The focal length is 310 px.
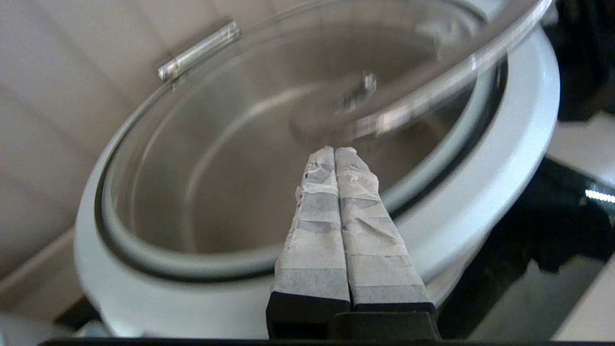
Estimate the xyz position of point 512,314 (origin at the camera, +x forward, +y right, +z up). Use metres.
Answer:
(0.264, 0.174, -0.117)

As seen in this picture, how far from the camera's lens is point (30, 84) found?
318mm

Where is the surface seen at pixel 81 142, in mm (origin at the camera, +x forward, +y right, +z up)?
(379, -275, 43)

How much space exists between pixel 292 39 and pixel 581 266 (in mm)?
360

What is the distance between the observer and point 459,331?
265 millimetres

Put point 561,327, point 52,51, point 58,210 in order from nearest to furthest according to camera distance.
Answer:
point 561,327 < point 52,51 < point 58,210

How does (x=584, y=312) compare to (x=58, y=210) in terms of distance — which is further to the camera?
(x=58, y=210)

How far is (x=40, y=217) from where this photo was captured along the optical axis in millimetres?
395

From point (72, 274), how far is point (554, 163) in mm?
565

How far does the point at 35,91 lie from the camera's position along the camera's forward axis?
32.4 centimetres

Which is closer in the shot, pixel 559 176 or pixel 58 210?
pixel 559 176

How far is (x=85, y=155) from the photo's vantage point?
38.9 cm

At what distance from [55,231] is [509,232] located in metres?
0.545

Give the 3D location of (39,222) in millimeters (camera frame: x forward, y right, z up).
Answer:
(398, -343, -59)

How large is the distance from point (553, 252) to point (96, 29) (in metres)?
0.501

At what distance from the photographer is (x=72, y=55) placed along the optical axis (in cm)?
32.8

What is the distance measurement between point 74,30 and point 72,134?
119mm

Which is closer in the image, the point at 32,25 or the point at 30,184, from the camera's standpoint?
the point at 32,25

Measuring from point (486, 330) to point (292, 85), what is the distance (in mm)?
311

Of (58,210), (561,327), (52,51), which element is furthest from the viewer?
(58,210)

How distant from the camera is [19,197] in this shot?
0.368 m

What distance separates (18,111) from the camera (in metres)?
0.324

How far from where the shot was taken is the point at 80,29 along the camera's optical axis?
1.051 ft
